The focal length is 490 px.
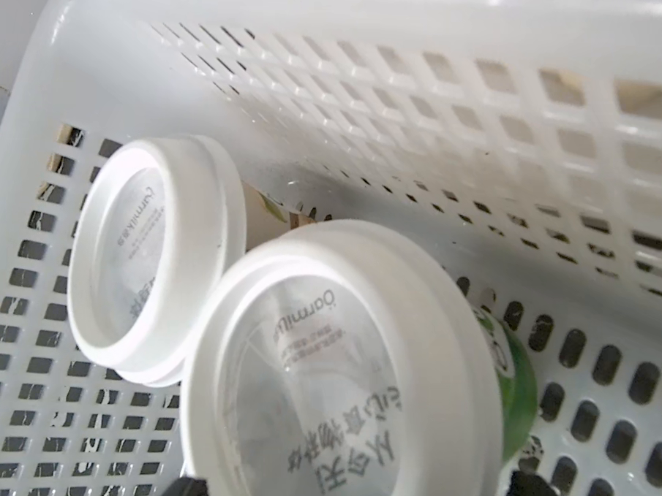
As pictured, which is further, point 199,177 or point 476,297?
point 476,297

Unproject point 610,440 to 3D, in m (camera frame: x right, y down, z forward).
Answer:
(0.076, 0.048, 0.131)

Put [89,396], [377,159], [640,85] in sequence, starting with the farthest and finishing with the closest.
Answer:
[89,396] → [377,159] → [640,85]

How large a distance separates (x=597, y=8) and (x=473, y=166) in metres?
0.057

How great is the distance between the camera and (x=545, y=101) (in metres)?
0.073

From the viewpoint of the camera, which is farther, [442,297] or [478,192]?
[478,192]

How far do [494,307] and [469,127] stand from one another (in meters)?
0.077

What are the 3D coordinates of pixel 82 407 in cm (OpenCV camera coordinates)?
(-10.0, 6.0, 21.0)

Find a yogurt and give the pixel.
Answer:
[339, 423]

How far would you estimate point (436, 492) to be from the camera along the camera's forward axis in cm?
8.2

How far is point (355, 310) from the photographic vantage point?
95 mm

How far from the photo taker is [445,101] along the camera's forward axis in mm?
90

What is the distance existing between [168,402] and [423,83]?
0.190 m

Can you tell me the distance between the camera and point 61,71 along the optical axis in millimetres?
173

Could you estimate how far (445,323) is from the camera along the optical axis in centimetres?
8.8

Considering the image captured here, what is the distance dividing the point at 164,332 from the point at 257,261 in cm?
4.2

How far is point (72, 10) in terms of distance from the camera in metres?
0.161

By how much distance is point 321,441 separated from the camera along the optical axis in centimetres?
10.0
